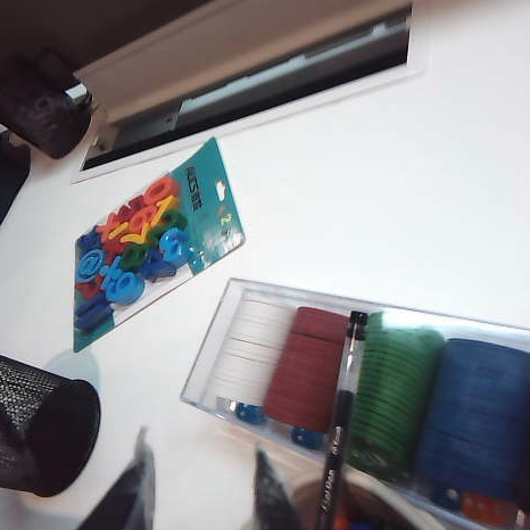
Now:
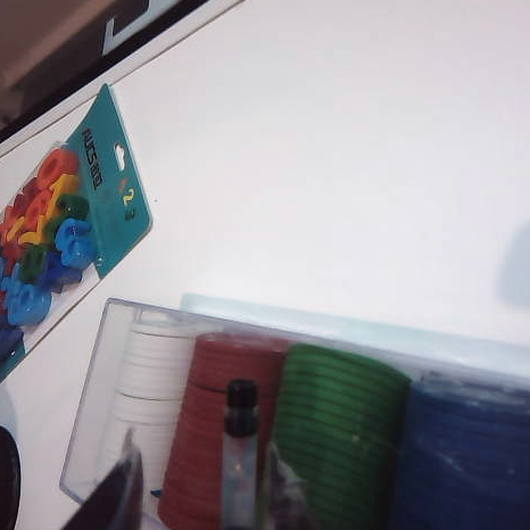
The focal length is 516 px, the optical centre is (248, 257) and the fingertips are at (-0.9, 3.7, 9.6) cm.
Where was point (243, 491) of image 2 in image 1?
[354, 373]
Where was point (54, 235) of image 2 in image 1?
[158, 239]
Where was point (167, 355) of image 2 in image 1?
[272, 317]
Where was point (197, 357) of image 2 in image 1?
[300, 317]
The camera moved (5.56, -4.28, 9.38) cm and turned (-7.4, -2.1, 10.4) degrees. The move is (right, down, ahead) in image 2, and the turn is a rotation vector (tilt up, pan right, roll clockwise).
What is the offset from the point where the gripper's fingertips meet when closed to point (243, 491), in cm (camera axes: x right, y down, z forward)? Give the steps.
Same point in image 1: (354, 373)
Lens distortion: small
Corrected for the turn = (354, 373) rotated by (7.4, 2.1, -10.4) degrees = (385, 283)
Parallax in y = 283 - 491 = -208 px
Pixels from centre = 283 - 257 = 26 px
Depth = (focal length * move down - pixels from centre * move ahead) / parallax = (516 * (-4.28) - 26 * 9.38) / (-208) = (-2208.48 - 243.88) / (-208) = -2452.36 / (-208) = 11.8 cm
Right of the camera = (x - centre x) * depth / focal length = (243 - 248) * 11.8 / 516 = -0.1 cm
Down from the camera = (y - centre y) * depth / focal length = (491 - 257) * 11.8 / 516 = 5.4 cm
From the fingertips = (right, down, depth) - fingertips = (-0.1, 5.4, 11.8) - (-0.9, 3.7, 9.6) = (0.8, 1.7, 2.2) cm
If I closed now, would that point be between the fingertips? no
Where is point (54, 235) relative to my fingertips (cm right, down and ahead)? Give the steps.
Same point in image 1: (158, 239)
Lens distortion: small
Corrected for the turn = (158, 239) rotated by (7.4, 2.1, -10.4) degrees = (169, 187)
Parallax in x = 169 - 54 = 115 px
Pixels from centre = 169 - 248 = -79 px
Depth = (focal length * move right - pixels from centre * move ahead) / parallax = (516 * 5.56 - (-79) * 9.38) / 115 = (2868.96 - (-741.02)) / 115 = 3609.98 / 115 = 31.4 cm
Right of the camera = (x - centre x) * depth / focal length = (54 - 248) * 31.4 / 516 = -11.8 cm
Down from the camera = (y - centre y) * depth / focal length = (235 - 257) * 31.4 / 516 = -1.3 cm
From the fingertips = (right, down, depth) - fingertips = (-11.8, -1.3, 31.4) - (-0.9, 3.7, 9.6) = (-10.9, -5.0, 21.8) cm
If I closed now, would that point be between the fingertips? no
